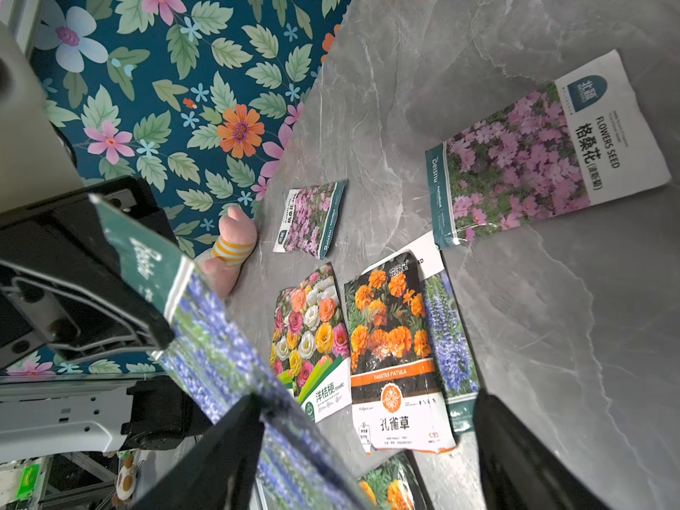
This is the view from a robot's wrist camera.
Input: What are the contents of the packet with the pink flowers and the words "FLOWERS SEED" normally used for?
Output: Growing flowers
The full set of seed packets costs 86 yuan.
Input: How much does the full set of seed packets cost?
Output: 86 yuan
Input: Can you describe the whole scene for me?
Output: Several flower seed packets with colourful pictures of blooms are spread over a grey, marble-patterned surface. Another packet with blue-purple flowers is close to the camera, near some black and white mechanical parts. Behind them is a dark teal covering with a bright floral pattern.
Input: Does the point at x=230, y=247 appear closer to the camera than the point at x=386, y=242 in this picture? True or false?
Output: false
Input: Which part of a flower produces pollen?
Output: The anther, part of the stamen
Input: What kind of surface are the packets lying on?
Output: A grey marble-patterned surface
